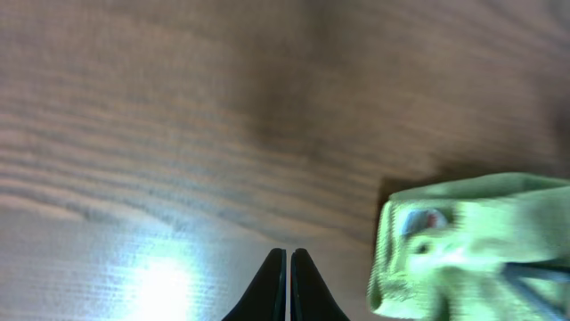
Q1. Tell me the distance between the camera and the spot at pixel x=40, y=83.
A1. Approximately 0.193 meters.

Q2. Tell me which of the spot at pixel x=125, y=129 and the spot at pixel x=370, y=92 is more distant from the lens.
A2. Probably the spot at pixel x=370, y=92.

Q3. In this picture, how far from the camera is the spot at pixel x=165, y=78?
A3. 0.207 meters.

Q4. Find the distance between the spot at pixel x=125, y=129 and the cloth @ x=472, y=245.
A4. 0.269 meters or so.

